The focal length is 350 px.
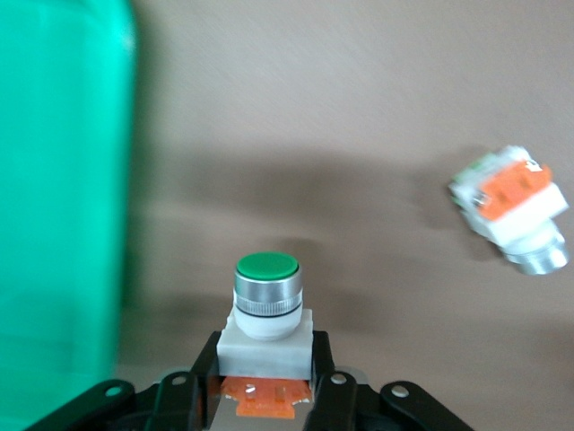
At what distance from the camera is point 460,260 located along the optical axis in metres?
0.20

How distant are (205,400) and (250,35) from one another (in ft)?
0.54

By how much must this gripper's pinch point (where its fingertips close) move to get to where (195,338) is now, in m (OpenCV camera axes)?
(-0.049, 0.012, 0.054)

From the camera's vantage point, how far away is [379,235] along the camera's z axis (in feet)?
0.66

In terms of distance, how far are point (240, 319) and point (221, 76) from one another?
12.0 centimetres

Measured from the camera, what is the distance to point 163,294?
0.21 metres

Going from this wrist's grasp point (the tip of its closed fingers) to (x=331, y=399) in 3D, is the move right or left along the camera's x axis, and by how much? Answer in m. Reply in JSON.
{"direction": "right", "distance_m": 0.023}

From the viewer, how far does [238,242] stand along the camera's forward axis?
0.20 metres

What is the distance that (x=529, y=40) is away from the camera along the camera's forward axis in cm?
17.3

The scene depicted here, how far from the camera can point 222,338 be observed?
5.45 inches

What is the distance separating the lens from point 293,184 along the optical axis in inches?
7.59

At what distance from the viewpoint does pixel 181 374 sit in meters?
0.12

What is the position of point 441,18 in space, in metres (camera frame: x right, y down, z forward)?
(0.075, -0.099, 0.170)

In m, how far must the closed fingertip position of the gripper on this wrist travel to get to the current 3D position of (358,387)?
0.06

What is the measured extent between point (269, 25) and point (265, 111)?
0.04 metres

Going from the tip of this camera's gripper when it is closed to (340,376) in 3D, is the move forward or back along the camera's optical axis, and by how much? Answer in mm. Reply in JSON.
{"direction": "back", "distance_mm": 47}

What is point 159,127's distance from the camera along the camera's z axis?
18.3 centimetres

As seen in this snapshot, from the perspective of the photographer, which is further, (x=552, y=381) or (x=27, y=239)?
(x=552, y=381)

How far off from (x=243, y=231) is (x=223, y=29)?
0.10 meters

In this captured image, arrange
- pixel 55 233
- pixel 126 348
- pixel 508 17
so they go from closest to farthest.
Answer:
pixel 508 17, pixel 55 233, pixel 126 348

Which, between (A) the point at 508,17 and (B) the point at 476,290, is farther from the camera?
(B) the point at 476,290

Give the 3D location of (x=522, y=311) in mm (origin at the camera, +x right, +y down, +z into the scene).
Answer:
(145, 57, 214)

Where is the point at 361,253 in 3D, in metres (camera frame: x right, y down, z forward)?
(0.042, 0.020, 0.204)

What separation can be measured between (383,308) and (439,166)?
0.09m

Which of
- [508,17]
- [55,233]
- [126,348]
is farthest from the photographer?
[126,348]

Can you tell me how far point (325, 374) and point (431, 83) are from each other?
0.15 m
